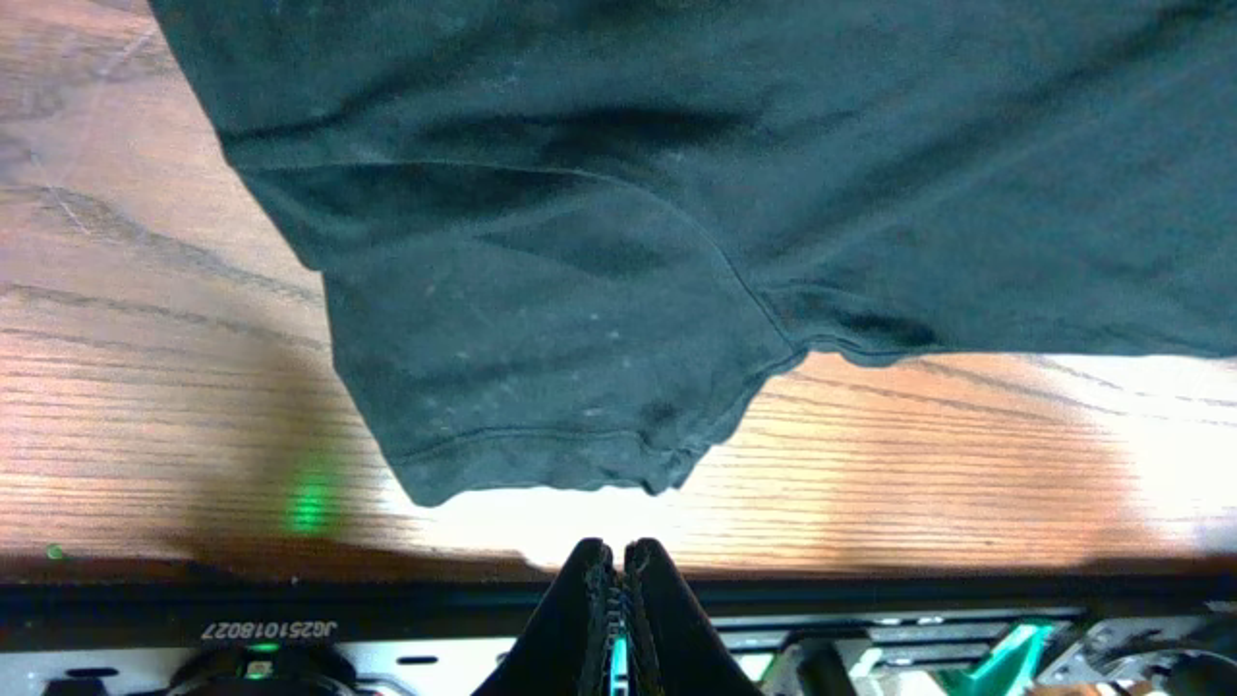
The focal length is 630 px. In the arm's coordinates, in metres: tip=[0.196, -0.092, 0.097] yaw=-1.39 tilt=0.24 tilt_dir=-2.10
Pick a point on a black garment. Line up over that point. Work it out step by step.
Black garment: pixel (615, 200)
Where the gripper would land: (552, 248)
Gap right in the picture ≈ 0.019 m
Gap up in the picture ≈ 0.014 m
Picture right, in the arm's axes = (cos(yaw), sin(yaw)) = (cos(-1.39), sin(-1.39)) = (0.180, -0.984)
Picture up, in the arm's axes = (-sin(yaw), cos(yaw)) = (0.984, 0.180)
Move = gap right × picture right + gap up × picture up = 0.019 × (0.180, -0.984) + 0.014 × (0.984, 0.180) = (0.017, -0.016) m
Target = tip + move = (0.196, -0.092) + (0.017, -0.016) = (0.213, -0.108) m
Distance to move = √(0.017² + (-0.016)²) = 0.023 m
Lined up before moving (within 0.02 m)? 0.023 ≥ 0.02, so no
